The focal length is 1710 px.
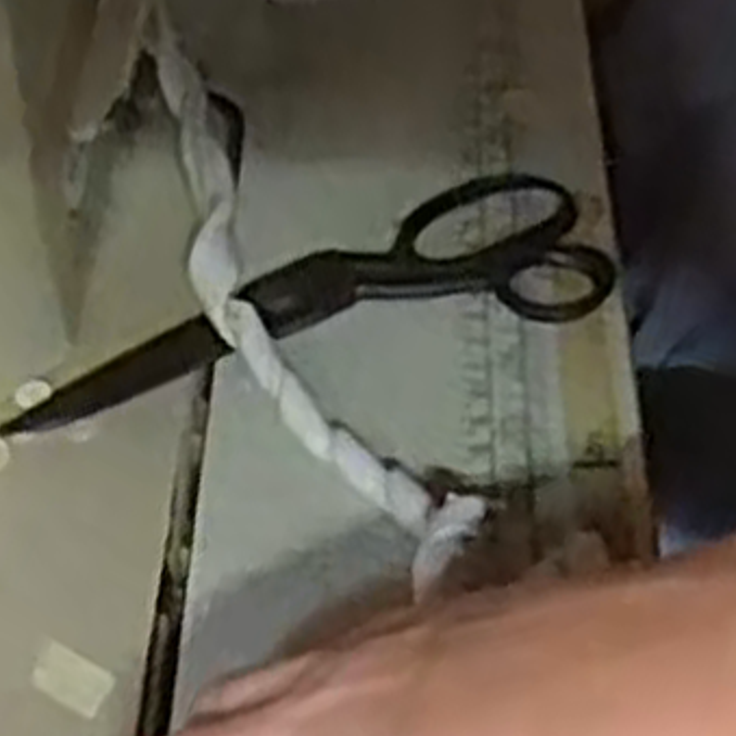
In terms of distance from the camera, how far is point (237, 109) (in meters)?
0.557

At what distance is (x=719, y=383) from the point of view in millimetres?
604

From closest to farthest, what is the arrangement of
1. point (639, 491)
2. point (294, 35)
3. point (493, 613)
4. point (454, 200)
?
1. point (493, 613)
2. point (639, 491)
3. point (454, 200)
4. point (294, 35)

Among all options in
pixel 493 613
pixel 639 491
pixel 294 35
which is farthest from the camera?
pixel 294 35

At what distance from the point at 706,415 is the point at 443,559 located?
24.9cm

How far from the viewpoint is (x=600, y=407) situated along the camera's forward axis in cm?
44.4

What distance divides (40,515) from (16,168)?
9.0cm

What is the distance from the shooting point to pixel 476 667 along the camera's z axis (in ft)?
1.000

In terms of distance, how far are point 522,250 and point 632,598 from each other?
19.9 centimetres

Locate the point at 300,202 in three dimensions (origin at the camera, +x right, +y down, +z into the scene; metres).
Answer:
(-0.020, -0.050, 0.516)

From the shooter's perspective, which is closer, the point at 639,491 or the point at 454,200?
the point at 639,491

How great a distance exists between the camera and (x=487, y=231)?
1.644 ft

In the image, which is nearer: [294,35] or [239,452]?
[239,452]

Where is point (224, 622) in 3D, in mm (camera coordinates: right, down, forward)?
(-34, 60, 409)

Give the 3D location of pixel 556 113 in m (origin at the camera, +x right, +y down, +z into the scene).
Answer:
(0.060, -0.081, 0.548)

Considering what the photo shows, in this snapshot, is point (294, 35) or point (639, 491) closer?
point (639, 491)

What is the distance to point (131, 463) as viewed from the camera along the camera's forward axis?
446 millimetres

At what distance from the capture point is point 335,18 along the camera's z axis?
59.2cm

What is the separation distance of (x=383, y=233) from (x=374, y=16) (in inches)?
4.68

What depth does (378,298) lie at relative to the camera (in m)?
0.479

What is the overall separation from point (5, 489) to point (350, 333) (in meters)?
0.103

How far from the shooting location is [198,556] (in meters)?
0.429

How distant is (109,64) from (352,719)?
234 mm
